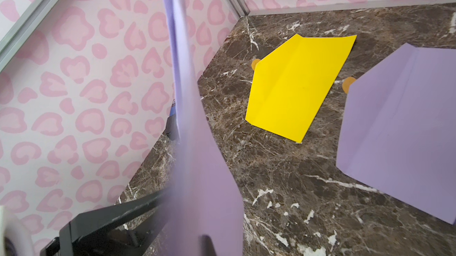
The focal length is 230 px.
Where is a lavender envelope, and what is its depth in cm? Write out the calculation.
Position in the image: (428, 106)
Endpoints: (383, 192), (454, 49)
Apparent size = √((454 − 383)² + (192 − 49)²) = 160 px
True size ≈ 21.7 cm
Distance from the camera = focal length × true size ÷ apparent size = 230 × 21.7 ÷ 160 = 31.2 cm
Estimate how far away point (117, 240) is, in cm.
17.0
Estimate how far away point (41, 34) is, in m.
0.51
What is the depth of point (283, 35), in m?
0.56
